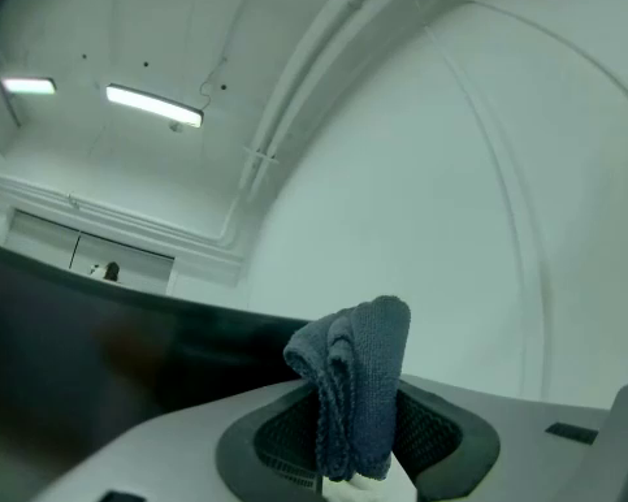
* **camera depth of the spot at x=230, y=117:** 2.21 m
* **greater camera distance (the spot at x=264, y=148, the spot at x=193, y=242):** the spot at x=193, y=242
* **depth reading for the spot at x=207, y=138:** 2.44 m
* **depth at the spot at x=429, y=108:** 0.52 m
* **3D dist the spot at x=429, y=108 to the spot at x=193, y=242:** 2.96 m
